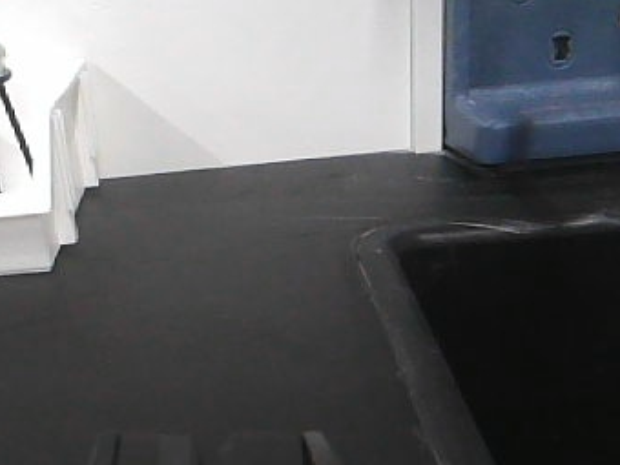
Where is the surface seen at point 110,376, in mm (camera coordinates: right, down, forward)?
(-112, 81, 497)

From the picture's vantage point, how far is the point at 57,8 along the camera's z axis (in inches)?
30.55

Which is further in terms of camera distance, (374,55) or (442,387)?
(374,55)

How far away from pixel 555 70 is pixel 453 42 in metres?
0.092

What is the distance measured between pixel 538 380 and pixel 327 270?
197 millimetres

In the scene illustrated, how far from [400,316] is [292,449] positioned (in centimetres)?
44.0

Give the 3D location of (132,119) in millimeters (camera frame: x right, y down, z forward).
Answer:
(-163, -104, 817)

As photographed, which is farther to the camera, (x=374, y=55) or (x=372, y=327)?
(x=374, y=55)

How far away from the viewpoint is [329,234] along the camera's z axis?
2.205 feet

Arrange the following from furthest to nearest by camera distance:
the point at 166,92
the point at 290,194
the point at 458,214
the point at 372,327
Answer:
the point at 166,92 → the point at 290,194 → the point at 458,214 → the point at 372,327

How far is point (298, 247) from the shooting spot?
2.147ft

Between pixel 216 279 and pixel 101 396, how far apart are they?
152 mm

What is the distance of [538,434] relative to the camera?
71.2cm

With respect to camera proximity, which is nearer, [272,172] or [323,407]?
[323,407]

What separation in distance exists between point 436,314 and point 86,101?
1.192ft

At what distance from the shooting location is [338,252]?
63.9cm

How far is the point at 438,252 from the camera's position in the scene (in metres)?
0.653

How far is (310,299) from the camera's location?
574 millimetres

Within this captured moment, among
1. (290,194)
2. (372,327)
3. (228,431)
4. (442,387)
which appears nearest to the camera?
(228,431)

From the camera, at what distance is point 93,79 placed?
0.801m

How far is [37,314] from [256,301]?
144mm

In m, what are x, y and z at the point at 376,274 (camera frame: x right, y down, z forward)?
(0.043, 0.028, 0.599)

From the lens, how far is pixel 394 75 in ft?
2.709
